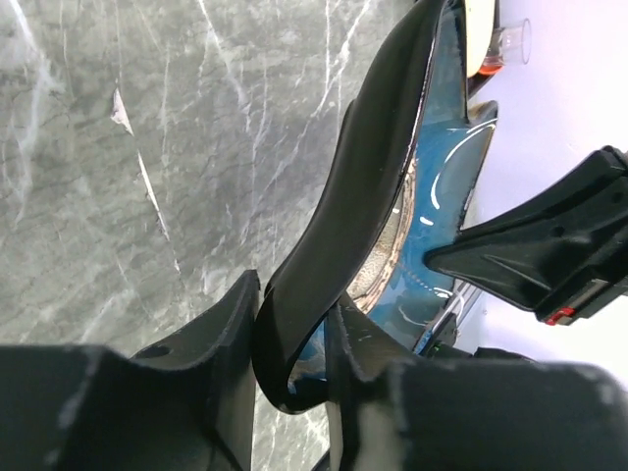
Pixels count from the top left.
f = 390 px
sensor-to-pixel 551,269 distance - 24.3 cm
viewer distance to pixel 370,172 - 10.7 cm
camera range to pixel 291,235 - 35.9 cm
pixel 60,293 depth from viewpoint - 22.0 cm
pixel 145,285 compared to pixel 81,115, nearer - Pixel 81,115
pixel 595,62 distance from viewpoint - 58.0 cm
